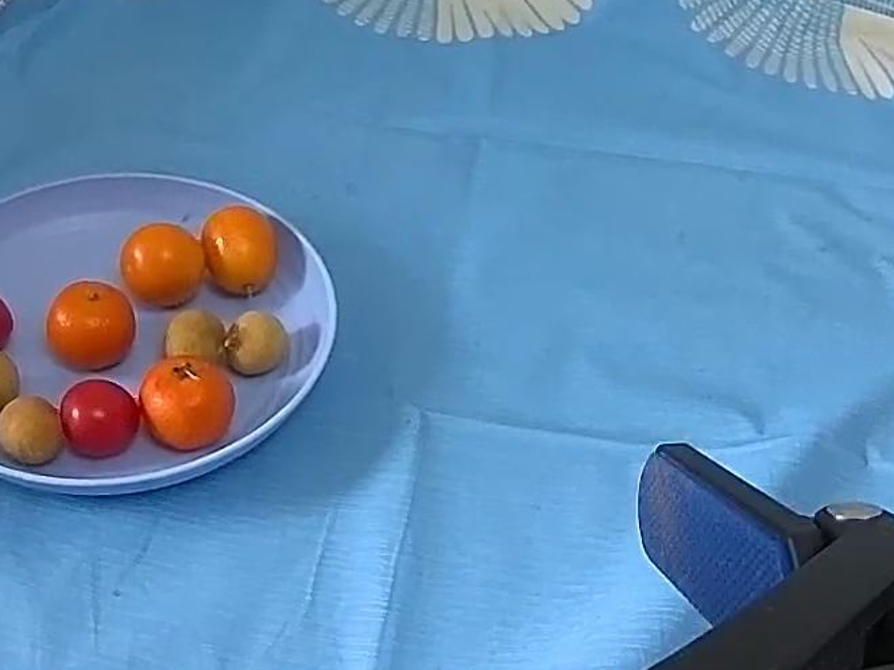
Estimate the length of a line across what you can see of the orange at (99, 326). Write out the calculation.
True size ≈ 3.8 cm
Edge pixels: (45, 326), (135, 326)
Size in the image = 135 − 45 = 90 px
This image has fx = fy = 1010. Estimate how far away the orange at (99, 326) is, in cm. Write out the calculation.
Depth = focal length × true size ÷ size in the image = 1010 × 3.8 ÷ 90 = 42.6 cm
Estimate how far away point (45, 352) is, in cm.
41.5
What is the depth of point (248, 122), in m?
0.566
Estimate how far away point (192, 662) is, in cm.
30.7
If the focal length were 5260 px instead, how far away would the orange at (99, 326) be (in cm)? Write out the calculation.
Depth = focal length × true size ÷ size in the image = 5260 × 3.8 ÷ 90 = 222.1 cm
